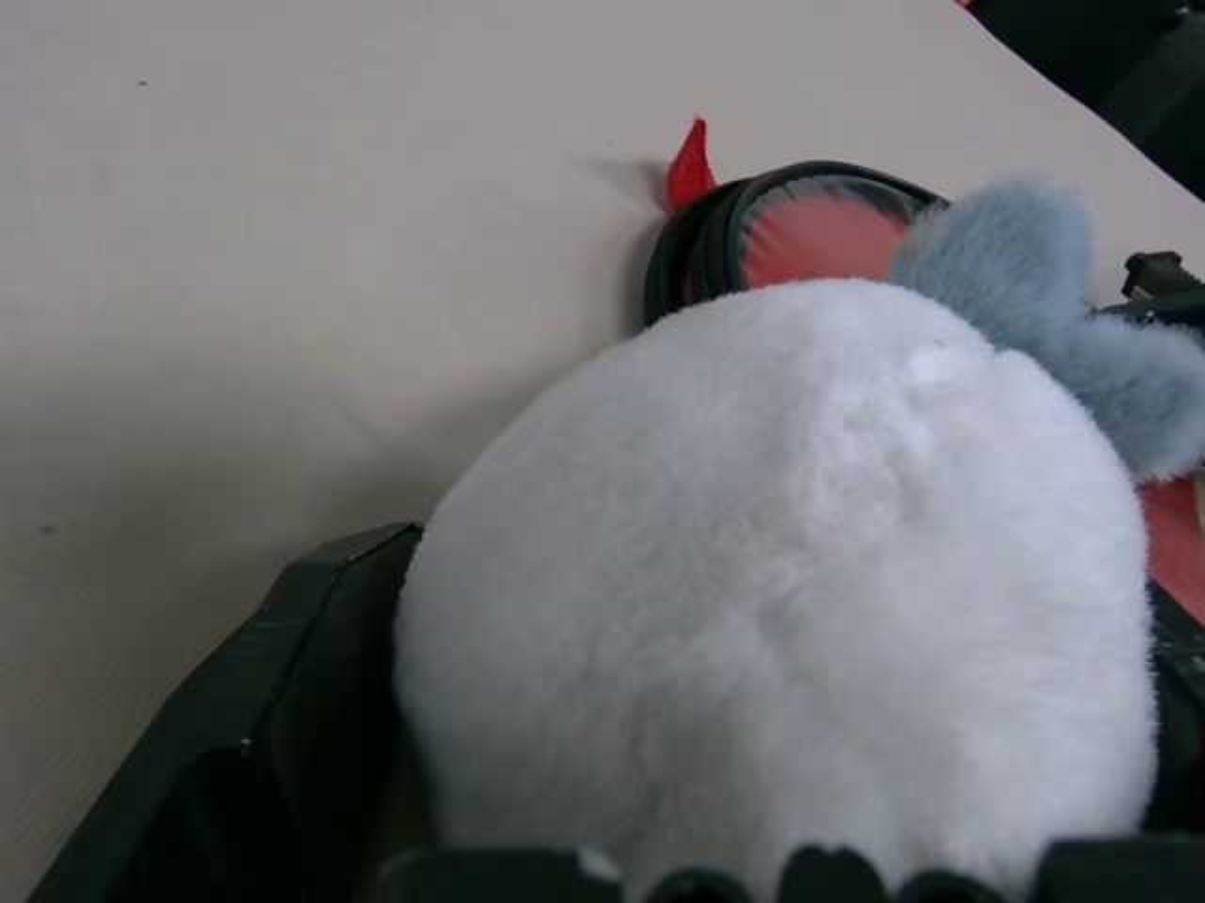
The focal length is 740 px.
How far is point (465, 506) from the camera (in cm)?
7.3
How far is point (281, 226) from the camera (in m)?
0.13
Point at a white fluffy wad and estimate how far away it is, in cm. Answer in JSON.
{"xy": [791, 602], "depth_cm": 5.7}
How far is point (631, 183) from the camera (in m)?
0.19
